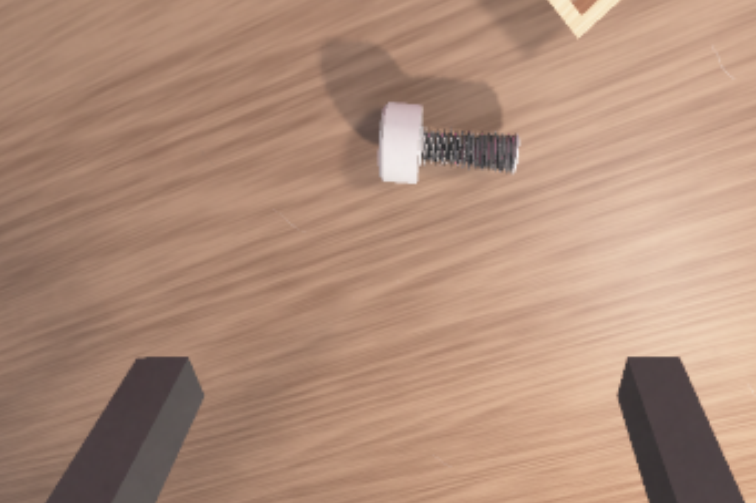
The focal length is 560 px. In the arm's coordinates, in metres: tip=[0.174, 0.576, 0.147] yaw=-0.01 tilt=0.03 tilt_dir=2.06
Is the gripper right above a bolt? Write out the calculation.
Bolt: at (417, 145)
Going straight down, the gripper lands at: (433, 149)
Error right in the picture ≈ -0.005 m
Error up in the picture ≈ 0.006 m
Picture right, in the arm's axes = (cos(yaw), sin(yaw)) = (cos(-0.01), sin(-0.01)) = (1.000, -0.010)
Picture up, in the arm's axes = (-sin(yaw), cos(yaw)) = (0.010, 1.000)
Move = error right × picture right + error up × picture up = -0.005 × (1.000, -0.010) + 0.006 × (0.010, 1.000) = (-0.005, 0.006) m
Target = tip + move = (0.174, 0.576) + (-0.005, 0.006) = (0.169, 0.582) m
Distance to move = √((-0.005)² + 0.006²) = 0.008 m
Lined up (within 0.02 m)? 0.008 < 0.02, so yes
